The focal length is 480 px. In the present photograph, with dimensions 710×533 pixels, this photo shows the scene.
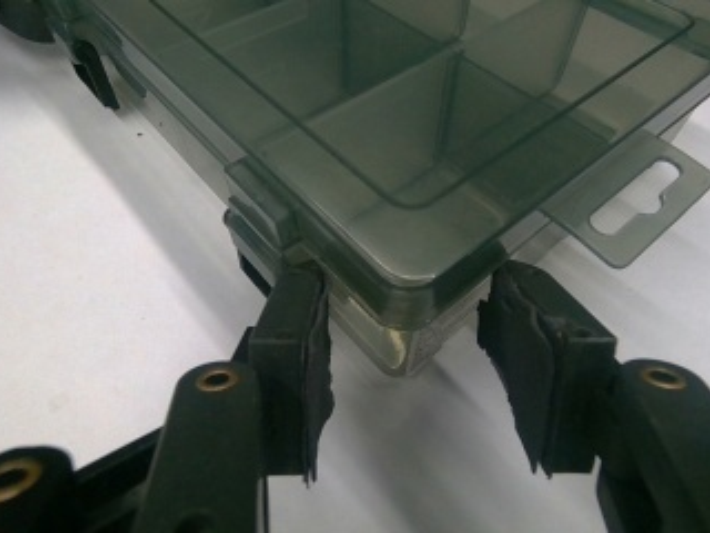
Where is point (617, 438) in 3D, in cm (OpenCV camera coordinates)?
(3.6, 2.3, 6.4)

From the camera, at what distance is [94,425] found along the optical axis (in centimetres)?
11.7

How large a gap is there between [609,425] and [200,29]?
12.2cm

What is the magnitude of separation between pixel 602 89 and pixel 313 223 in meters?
0.07

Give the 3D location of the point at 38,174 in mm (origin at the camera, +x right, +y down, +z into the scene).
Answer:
(-107, -31, 165)

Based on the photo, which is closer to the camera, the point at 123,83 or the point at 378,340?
the point at 378,340

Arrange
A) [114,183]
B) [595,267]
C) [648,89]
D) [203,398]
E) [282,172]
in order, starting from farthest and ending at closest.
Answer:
1. [114,183]
2. [595,267]
3. [648,89]
4. [282,172]
5. [203,398]

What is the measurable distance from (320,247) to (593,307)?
0.09m

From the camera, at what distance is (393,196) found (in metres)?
0.08

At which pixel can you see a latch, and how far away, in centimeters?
(260, 218), 8.7 centimeters

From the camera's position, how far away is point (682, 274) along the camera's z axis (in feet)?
0.45

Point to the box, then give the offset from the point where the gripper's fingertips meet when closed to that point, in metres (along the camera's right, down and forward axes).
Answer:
(420, 123), offset (0.001, -0.034, -0.019)

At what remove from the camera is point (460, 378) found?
12.2 cm

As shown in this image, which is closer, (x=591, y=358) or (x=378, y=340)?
(x=591, y=358)

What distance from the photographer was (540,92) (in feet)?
0.32

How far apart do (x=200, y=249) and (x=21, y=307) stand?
51mm

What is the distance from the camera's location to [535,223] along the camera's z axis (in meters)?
0.08

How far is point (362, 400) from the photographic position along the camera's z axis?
0.12m

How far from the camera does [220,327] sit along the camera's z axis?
0.13 meters
